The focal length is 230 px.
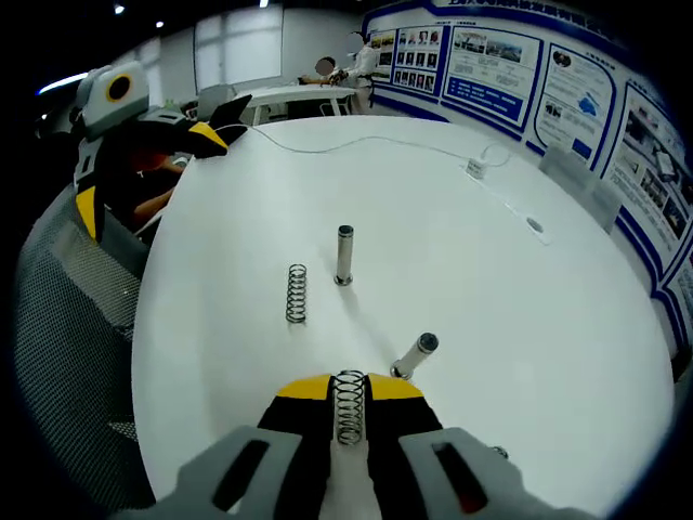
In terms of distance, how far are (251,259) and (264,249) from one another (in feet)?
0.058

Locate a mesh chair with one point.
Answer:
[76,326]

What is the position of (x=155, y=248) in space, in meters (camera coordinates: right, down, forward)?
(-0.255, -0.025, 0.216)

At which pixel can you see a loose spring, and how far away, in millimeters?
[295, 294], 191 millimeters

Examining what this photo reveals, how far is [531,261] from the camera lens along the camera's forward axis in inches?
9.72

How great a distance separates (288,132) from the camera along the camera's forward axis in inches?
20.07

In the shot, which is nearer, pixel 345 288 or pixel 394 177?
pixel 345 288

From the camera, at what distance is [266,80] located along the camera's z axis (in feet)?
9.362

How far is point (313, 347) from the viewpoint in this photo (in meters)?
0.163

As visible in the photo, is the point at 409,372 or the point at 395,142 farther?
the point at 395,142

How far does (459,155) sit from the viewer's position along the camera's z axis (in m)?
0.492

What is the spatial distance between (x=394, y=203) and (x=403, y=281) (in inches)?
5.29

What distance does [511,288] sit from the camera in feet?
0.697

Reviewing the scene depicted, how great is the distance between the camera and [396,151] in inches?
17.60

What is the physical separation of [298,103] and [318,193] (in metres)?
3.096

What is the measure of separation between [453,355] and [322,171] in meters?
0.322

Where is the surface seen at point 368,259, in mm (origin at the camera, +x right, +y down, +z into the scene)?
(18, -8, 226)

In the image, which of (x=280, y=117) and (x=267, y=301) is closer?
(x=267, y=301)

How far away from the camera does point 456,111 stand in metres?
1.972
